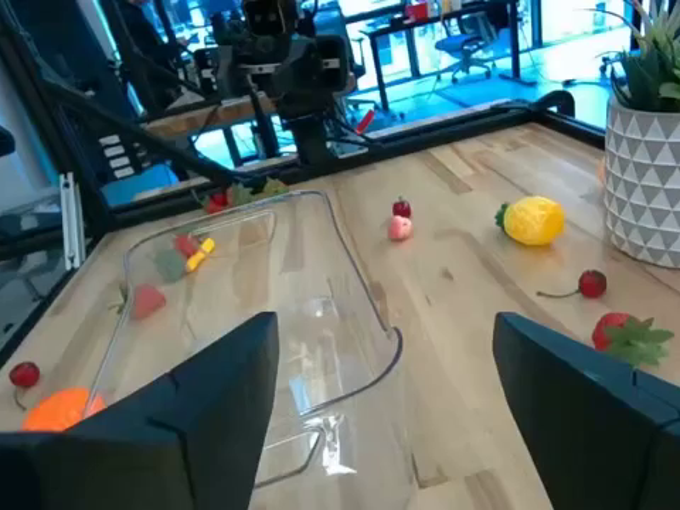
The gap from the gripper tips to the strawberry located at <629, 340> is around 23.8 centimetres.
